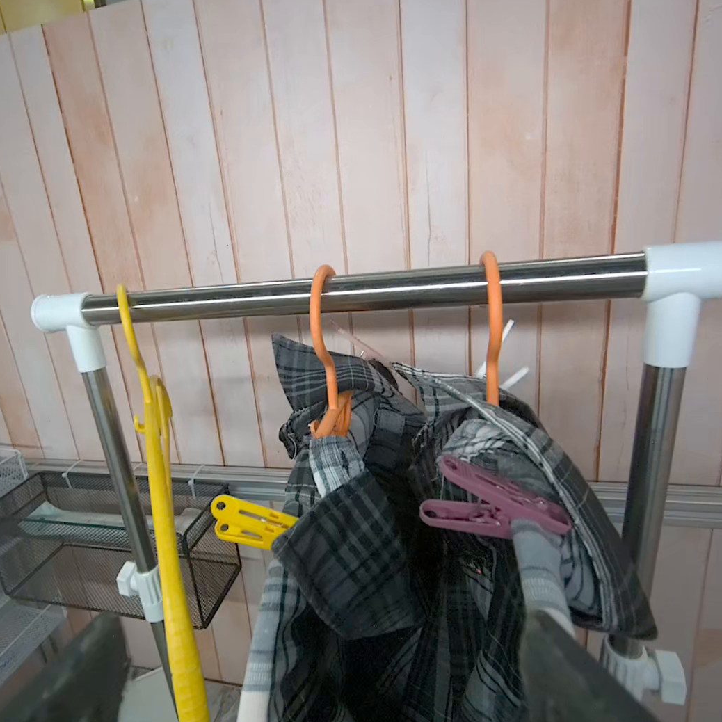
**Question:** To reach the yellow clothespin near x=248, y=521 from the image centre, should the gripper move away from or towards the image's left edge?
**Answer:** Towards

**Question:** To shift the view from the mauve clothespin near x=493, y=501 toward the yellow clothespin near x=248, y=521, should the camera pan right or left?
**Answer:** Left

